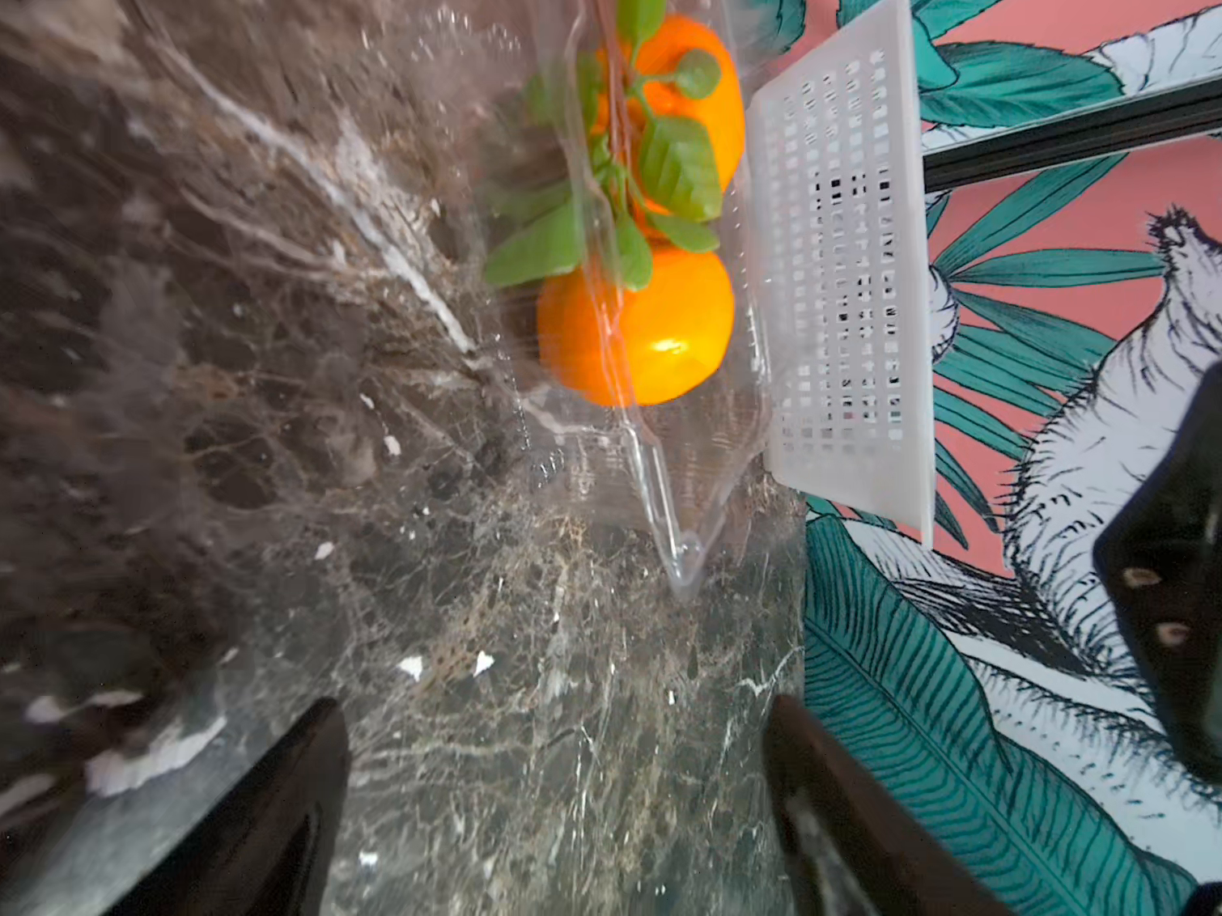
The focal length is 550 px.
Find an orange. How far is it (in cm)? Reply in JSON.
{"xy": [680, 314], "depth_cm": 15.4}
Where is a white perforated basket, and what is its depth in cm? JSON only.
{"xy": [836, 115], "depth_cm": 35.3}
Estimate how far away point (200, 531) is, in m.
0.103
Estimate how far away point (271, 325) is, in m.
0.116
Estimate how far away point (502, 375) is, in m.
0.176
